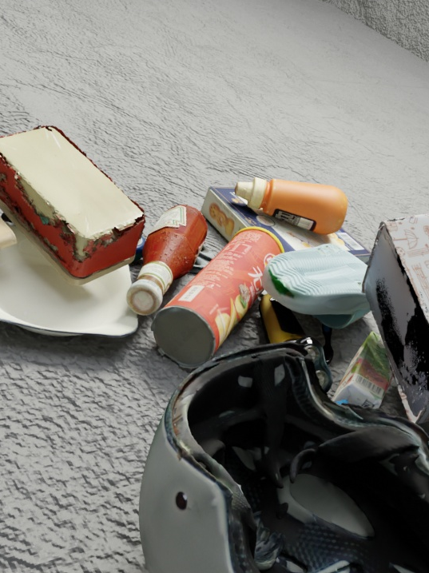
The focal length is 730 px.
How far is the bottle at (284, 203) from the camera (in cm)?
97.8
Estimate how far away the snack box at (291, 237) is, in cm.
101.7
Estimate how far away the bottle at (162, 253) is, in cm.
79.1
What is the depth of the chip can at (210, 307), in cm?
79.2
